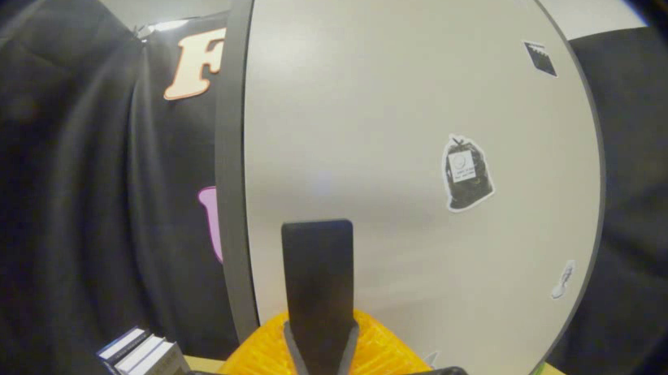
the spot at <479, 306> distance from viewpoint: 14.8 cm
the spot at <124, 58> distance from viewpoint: 60.1 cm
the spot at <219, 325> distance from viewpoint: 61.4 cm
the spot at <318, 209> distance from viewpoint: 13.4 cm
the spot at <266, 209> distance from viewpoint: 13.1 cm
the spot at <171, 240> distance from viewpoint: 63.3 cm
